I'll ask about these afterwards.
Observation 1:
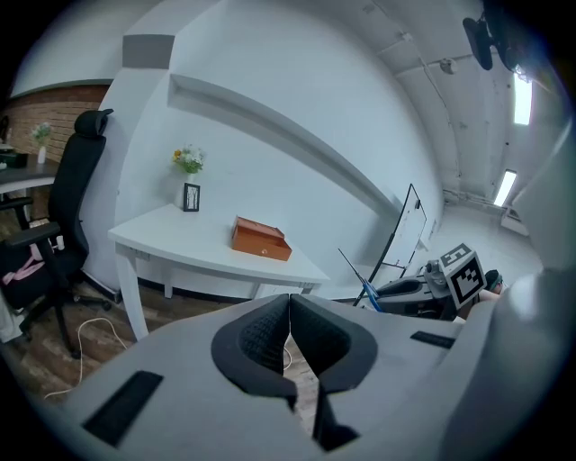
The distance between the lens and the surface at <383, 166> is 137 cm.
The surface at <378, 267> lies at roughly 151 cm from the camera.
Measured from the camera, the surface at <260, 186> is 107 cm away.
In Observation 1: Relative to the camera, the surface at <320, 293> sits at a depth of 186 cm.
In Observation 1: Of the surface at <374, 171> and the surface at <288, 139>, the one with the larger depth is the surface at <374, 171>.
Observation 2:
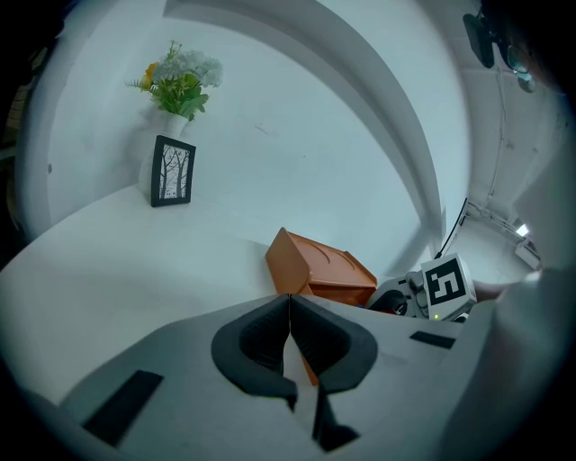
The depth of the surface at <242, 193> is 50 cm.
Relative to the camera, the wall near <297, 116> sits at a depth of 44 cm.
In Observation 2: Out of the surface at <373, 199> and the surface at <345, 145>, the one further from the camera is the surface at <373, 199>.
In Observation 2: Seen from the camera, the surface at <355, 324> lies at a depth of 6 cm.
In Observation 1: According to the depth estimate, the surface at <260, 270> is 51 cm from the camera.
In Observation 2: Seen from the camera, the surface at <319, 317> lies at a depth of 7 cm.
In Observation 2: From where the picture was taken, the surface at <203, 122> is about 34 cm away.
